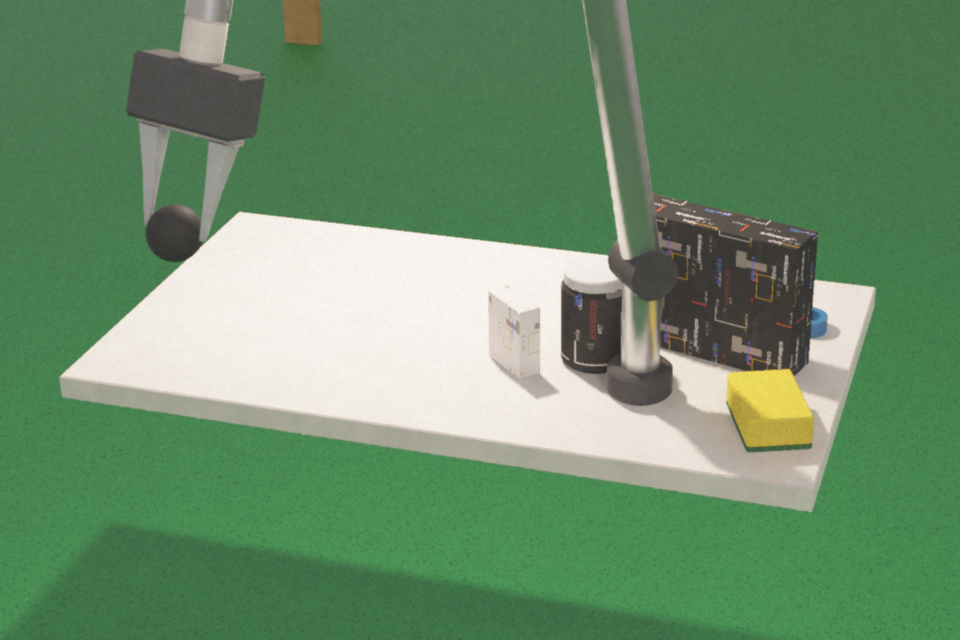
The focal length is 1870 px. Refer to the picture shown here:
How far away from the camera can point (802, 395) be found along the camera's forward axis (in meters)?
2.029

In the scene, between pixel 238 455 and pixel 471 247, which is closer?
pixel 471 247

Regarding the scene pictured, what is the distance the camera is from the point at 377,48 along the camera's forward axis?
5.272 meters

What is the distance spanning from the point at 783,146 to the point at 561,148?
539mm

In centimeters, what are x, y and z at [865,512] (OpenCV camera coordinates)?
(63.5, 31.7, 308.4)

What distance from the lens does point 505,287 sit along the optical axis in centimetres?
217.5

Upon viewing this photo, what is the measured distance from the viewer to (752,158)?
4.487 metres

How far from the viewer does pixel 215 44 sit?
177.1 centimetres

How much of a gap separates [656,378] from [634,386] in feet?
0.086

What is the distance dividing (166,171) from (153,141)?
2.702m

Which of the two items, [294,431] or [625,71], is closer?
[625,71]

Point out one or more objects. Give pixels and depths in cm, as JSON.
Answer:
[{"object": "sponge", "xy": [769, 411], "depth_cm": 199.8}]

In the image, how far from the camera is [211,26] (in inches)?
69.42

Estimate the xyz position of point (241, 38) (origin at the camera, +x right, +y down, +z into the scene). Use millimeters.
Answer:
(-684, -807, 5372)

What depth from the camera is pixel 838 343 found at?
2.222 metres

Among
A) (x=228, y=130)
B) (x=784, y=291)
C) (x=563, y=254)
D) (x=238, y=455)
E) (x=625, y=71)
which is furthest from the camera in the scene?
(x=238, y=455)

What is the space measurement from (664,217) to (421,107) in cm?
275.1

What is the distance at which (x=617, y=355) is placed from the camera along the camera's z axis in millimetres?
2129
